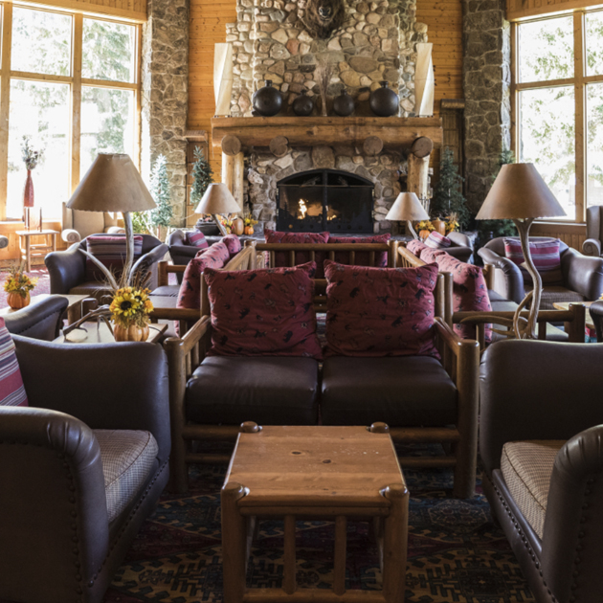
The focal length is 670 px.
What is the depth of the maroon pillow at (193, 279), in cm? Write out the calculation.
Opposite edges: (219, 241), (180, 308)
True size: about 40.1 cm
Size in pixels = sqrt((219 - 180)^2 + (308 - 241)^2) = 78 px
Distance from the camera = focal length * true size / size in pixels = 670 * 40.1 / 78 = 344.4 cm
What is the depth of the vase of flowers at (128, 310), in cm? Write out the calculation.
Opposite edges: (131, 286), (131, 341)
True size: about 24.2 cm
Size in pixels = 341 - 286 = 55 px
Distance from the camera = focal length * true size / size in pixels = 670 * 24.2 / 55 = 294.8 cm
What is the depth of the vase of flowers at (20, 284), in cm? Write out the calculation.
Opposite edges: (26, 261), (10, 308)
True size: about 31.2 cm
Size in pixels = sqrt((26 - 10)^2 + (308 - 261)^2) = 50 px
Distance from the camera = focal length * true size / size in pixels = 670 * 31.2 / 50 = 418.1 cm
